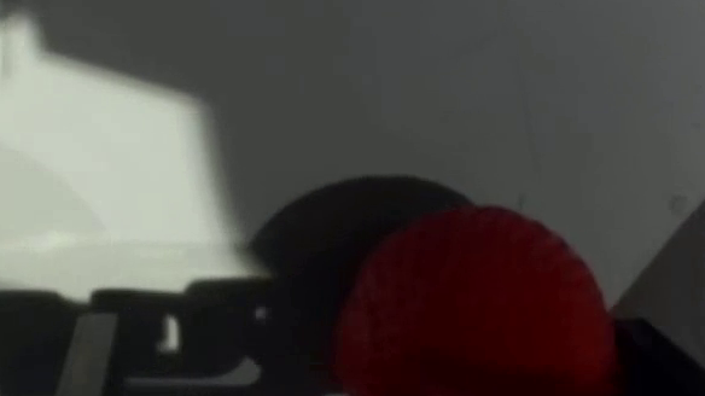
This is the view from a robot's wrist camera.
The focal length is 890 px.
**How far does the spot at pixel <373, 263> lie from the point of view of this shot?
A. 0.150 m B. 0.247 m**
A. 0.150 m

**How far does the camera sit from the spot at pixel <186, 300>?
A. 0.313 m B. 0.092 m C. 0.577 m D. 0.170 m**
D. 0.170 m

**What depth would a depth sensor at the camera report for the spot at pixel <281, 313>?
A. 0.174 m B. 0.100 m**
A. 0.174 m

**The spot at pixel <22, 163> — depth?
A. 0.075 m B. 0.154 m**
B. 0.154 m

